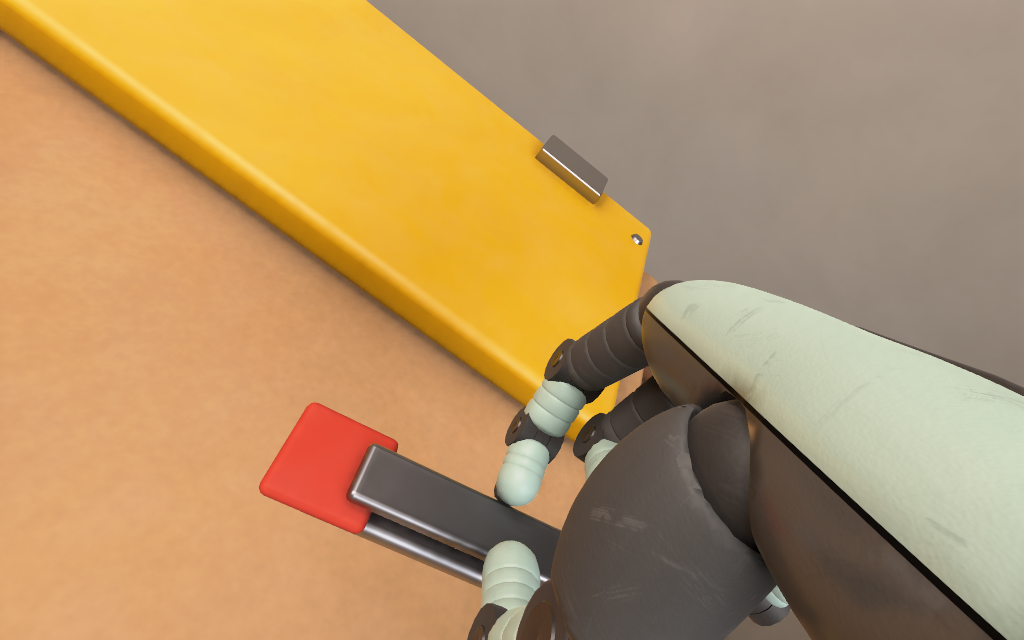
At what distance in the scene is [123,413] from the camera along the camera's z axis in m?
0.230

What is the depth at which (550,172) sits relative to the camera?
535 millimetres

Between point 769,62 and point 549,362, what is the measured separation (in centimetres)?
79.9

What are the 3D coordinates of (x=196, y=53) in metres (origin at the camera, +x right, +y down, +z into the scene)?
(-0.215, -0.182, 0.348)

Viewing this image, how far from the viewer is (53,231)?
0.260 metres

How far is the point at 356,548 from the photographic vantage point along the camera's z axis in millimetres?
250

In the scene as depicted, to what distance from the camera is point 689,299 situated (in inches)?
4.07

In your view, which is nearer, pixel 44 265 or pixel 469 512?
pixel 469 512

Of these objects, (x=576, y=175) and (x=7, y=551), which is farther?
(x=576, y=175)

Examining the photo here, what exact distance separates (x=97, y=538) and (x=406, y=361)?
0.172 meters

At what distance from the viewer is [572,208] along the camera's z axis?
51.4 cm

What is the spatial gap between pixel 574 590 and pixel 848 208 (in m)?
0.959

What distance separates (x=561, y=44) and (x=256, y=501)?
2.686ft

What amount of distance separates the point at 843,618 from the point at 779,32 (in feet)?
2.908

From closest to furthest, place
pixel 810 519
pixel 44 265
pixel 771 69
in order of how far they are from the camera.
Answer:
1. pixel 810 519
2. pixel 44 265
3. pixel 771 69

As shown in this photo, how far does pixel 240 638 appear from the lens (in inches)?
8.14

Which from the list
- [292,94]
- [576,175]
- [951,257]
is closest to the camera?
[292,94]

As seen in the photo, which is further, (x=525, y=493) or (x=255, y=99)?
(x=255, y=99)

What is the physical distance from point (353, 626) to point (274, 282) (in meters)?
0.196

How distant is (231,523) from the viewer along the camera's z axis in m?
0.228

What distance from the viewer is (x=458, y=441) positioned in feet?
1.042

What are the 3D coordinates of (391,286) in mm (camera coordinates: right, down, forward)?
(-78, -22, 331)

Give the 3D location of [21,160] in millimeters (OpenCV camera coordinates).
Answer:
(-262, -85, 273)
